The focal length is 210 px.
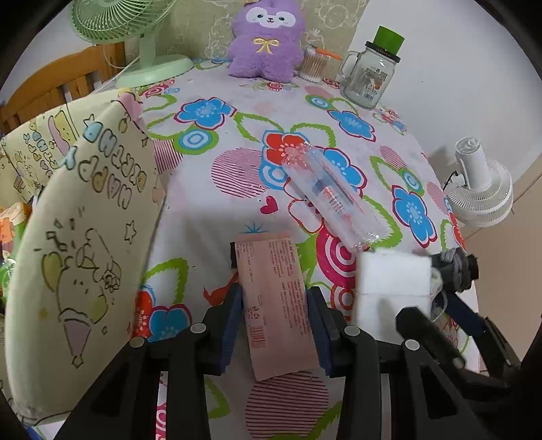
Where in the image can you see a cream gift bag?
(84,236)

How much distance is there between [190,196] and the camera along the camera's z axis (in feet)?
0.51

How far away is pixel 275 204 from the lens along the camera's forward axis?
169 millimetres

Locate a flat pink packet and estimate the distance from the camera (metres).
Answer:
[274,304], 0.119 metres

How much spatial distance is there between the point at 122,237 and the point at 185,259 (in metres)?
0.05

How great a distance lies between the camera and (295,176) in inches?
6.83

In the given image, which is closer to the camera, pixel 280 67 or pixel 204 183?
pixel 204 183

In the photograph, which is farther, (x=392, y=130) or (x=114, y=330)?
(x=392, y=130)

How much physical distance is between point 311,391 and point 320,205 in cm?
13.7

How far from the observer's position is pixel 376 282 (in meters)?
0.13

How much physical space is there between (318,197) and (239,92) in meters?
0.23

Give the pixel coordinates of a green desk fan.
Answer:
(135,30)

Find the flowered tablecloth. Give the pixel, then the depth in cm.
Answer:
[216,162], 17.8 cm

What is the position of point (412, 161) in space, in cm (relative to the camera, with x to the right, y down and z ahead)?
(23.0, -12.3, 27.2)

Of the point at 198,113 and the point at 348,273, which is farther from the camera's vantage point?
the point at 198,113

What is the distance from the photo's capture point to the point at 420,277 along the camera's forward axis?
4.86 inches

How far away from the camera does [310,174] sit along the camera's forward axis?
0.17m

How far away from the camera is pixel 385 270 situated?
12.8cm

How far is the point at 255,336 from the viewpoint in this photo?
0.11 meters

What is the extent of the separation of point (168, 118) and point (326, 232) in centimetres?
22.4

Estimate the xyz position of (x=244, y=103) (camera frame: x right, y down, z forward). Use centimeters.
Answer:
(-3.9, -18.2, 24.2)

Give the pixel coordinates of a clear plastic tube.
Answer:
[331, 200]

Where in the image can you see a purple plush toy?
(267,40)
